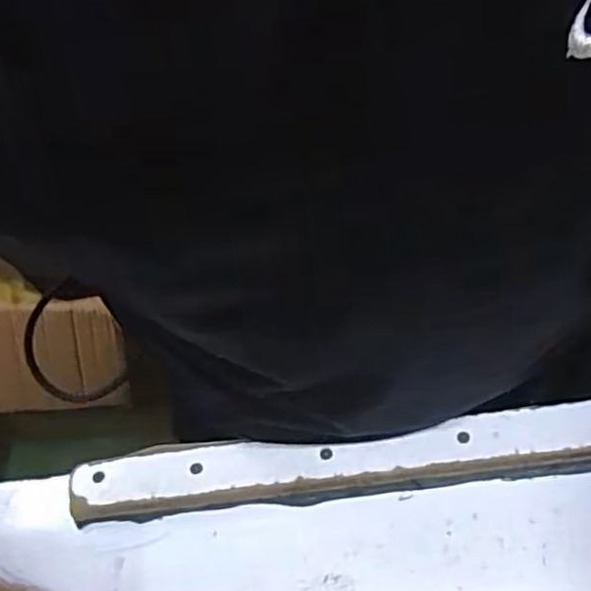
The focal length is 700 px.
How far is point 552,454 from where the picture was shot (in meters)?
0.426

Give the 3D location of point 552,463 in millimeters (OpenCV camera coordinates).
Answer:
(169, 110, 435)

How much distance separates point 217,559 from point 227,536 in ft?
0.051

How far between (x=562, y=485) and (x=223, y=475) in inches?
8.72

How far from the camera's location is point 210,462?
464mm

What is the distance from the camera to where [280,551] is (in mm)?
437

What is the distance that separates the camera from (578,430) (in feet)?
1.403

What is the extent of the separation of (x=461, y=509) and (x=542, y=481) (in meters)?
0.057

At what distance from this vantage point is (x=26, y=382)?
105.8cm

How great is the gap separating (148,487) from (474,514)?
0.212m

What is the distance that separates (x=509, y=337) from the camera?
0.314m

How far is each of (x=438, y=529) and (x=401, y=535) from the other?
24 mm

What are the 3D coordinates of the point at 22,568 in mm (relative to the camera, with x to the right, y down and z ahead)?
(-175, 178, 462)

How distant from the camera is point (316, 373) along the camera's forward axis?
0.334m

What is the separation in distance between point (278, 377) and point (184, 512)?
18.1 centimetres

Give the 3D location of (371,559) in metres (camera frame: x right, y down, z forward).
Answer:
(0.047, 0.166, 0.423)

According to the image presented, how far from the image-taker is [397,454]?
1.439 ft

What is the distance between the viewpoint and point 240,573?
1.420ft
